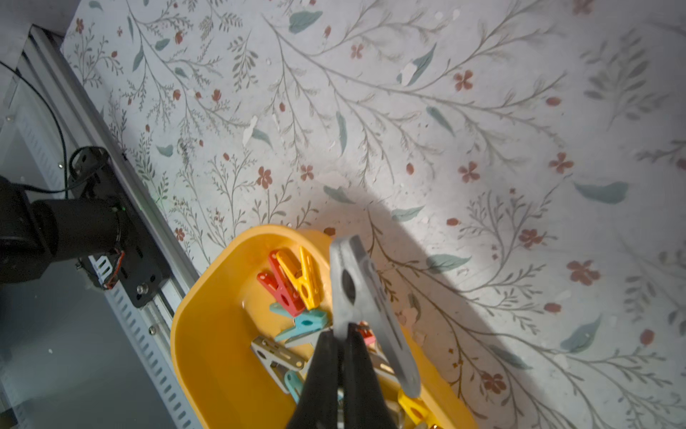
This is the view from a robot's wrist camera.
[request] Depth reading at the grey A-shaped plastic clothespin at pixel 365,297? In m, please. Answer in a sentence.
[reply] Looking through the camera, the grey A-shaped plastic clothespin at pixel 365,297 is about 0.087 metres away.
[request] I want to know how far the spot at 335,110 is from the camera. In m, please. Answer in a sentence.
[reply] Seen from the camera, the spot at 335,110 lies at a depth of 0.210 metres.
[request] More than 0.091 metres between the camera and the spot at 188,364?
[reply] yep
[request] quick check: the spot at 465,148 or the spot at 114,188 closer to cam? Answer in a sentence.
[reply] In the comparison between the spot at 465,148 and the spot at 114,188, the closer to the camera is the spot at 465,148.
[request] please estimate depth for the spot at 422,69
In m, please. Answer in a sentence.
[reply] The distance from the camera to the spot at 422,69 is 0.186 metres.
